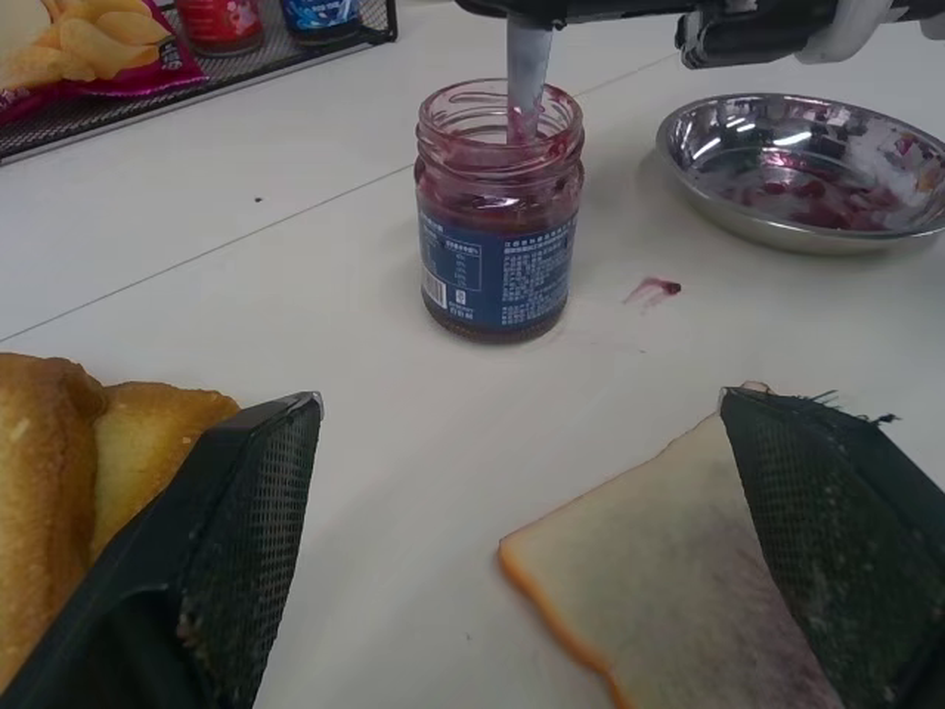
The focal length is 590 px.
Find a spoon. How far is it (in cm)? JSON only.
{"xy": [524, 71], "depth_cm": 18.1}
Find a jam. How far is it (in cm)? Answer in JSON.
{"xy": [498, 189], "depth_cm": 17.5}
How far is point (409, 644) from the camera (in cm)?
14.7
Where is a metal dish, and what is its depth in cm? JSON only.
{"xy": [803, 149], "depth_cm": 30.7}
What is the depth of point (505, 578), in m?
0.159
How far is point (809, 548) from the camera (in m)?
0.077
